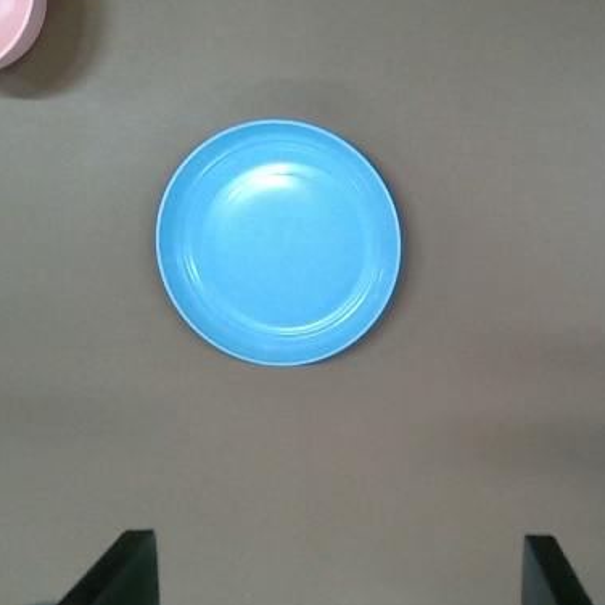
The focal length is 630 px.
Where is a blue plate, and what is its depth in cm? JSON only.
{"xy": [279, 243], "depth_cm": 52.3}
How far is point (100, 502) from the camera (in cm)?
57.4
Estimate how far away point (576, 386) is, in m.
0.550
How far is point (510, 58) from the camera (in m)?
0.498
